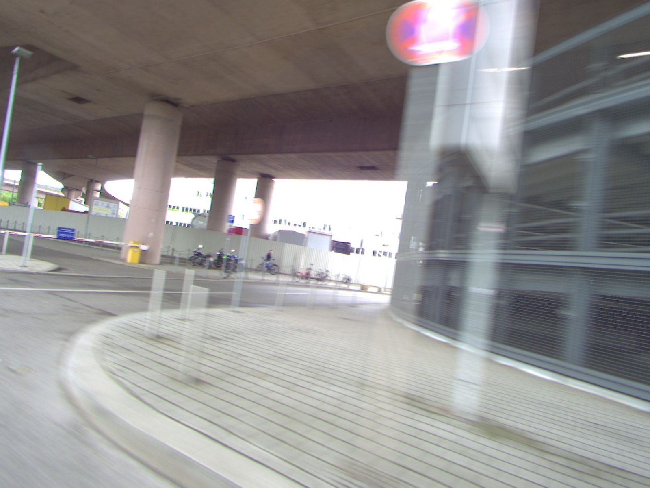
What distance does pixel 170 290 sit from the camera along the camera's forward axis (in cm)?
1356

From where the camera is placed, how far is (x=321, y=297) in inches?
825

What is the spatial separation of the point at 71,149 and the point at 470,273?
185ft

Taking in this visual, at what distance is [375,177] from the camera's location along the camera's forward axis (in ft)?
105

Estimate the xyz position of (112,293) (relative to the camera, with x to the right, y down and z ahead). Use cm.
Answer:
(-568, 128, 1075)

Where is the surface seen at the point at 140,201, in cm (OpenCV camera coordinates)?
(-1000, -222, 2196)

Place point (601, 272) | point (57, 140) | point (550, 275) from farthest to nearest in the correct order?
point (57, 140) > point (550, 275) > point (601, 272)

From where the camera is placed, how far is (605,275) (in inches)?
264

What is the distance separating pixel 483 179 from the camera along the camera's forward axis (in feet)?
11.4

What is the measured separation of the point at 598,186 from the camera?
22.3 ft

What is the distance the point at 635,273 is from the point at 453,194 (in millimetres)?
4857

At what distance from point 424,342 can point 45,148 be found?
64.5m

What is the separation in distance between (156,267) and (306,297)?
8.35 m

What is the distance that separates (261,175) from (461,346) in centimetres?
3281

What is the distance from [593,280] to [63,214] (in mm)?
46468

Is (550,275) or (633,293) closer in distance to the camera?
(633,293)

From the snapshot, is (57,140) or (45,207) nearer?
(45,207)

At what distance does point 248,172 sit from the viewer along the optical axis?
1522 inches

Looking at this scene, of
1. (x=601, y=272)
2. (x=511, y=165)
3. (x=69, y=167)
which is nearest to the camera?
(x=511, y=165)

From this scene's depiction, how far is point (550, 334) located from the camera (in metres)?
18.9

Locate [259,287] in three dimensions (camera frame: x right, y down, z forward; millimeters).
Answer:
(-3402, 2195, 20953)

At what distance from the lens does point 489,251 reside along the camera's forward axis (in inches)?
160

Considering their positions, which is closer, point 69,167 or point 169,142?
point 169,142
